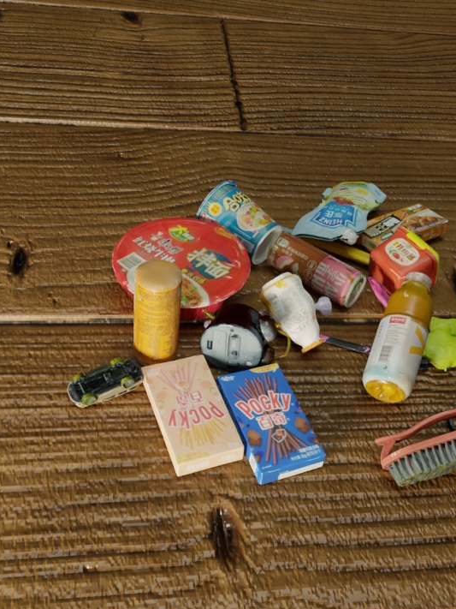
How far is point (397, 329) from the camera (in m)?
1.031
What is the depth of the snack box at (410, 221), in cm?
129.0
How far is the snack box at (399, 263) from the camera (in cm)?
119.7
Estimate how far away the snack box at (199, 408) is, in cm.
97.0
